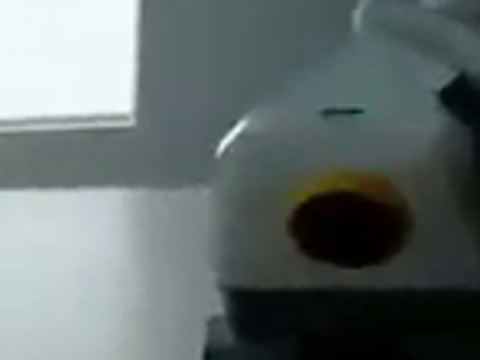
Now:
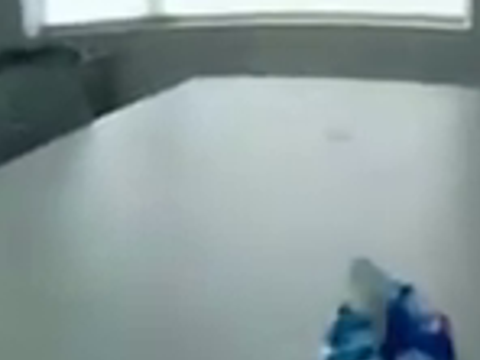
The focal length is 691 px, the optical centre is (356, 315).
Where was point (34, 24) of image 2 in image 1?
out of view
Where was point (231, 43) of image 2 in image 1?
out of view
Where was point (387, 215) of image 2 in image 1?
out of view
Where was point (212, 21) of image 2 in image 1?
out of view
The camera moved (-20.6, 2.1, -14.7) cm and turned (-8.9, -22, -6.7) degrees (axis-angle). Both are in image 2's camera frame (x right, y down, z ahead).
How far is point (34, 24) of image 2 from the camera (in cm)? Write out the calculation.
Match in image 1: out of view, so can't triangulate
Depth by eye ≈ 252.3 cm
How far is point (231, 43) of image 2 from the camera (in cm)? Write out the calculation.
Match in image 1: out of view, so can't triangulate
Depth by eye ≈ 236.2 cm
